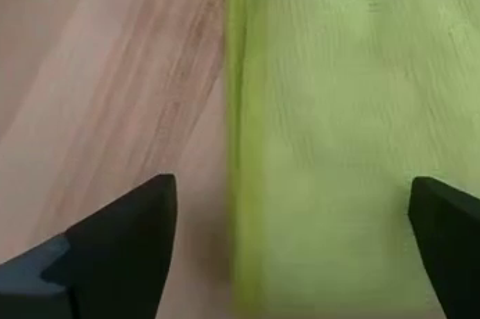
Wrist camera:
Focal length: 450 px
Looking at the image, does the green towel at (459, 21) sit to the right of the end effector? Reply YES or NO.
YES
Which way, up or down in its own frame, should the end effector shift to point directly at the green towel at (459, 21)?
up
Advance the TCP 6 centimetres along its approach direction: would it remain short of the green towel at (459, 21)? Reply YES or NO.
NO
